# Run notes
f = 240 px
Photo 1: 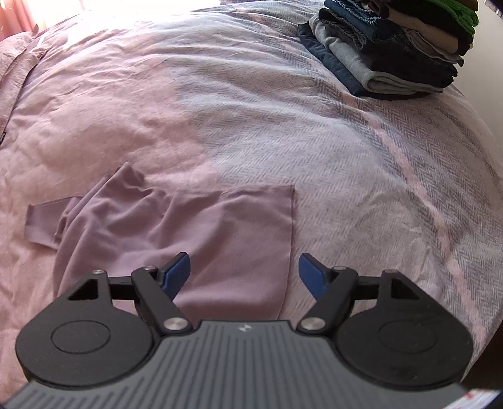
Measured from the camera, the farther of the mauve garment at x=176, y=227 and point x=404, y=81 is point x=404, y=81.
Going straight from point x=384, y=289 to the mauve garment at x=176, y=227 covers 203 millimeters.
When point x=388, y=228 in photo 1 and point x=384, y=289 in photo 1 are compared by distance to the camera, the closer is point x=384, y=289 in photo 1.
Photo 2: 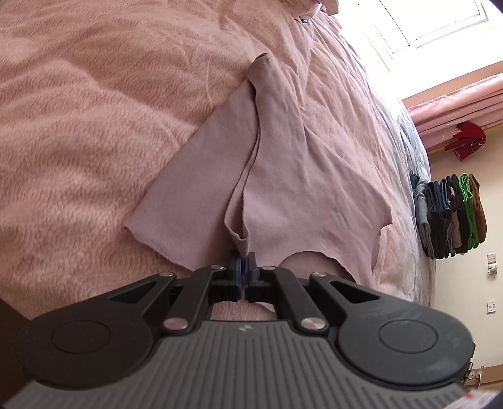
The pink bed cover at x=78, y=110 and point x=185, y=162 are 90 millimeters apart.
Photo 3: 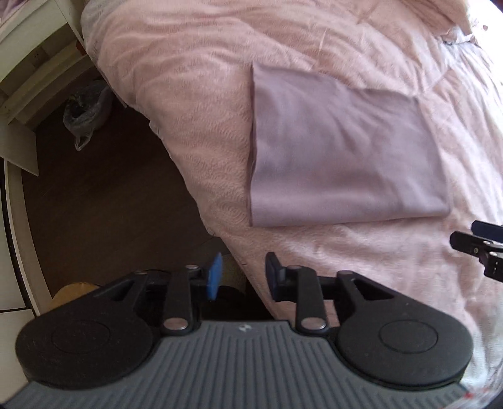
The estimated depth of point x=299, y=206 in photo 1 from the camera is 231 millimeters.
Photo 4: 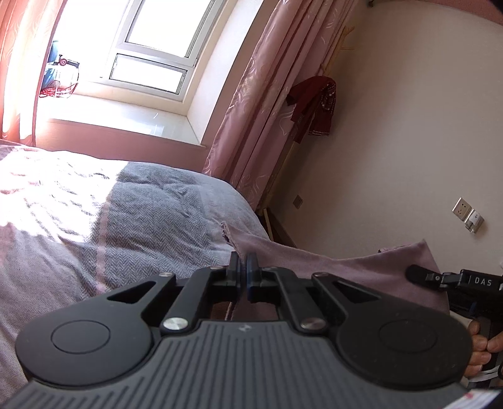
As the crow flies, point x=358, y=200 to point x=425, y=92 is 831 millimeters.
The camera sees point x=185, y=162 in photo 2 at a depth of 166 millimeters.
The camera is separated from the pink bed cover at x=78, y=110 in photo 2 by 123 millimeters.
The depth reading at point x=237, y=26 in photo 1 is 423 millimeters.
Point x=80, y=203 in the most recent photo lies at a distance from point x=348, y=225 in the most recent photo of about 1435 millimeters.
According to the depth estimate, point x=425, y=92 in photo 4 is 961 millimeters from the camera.
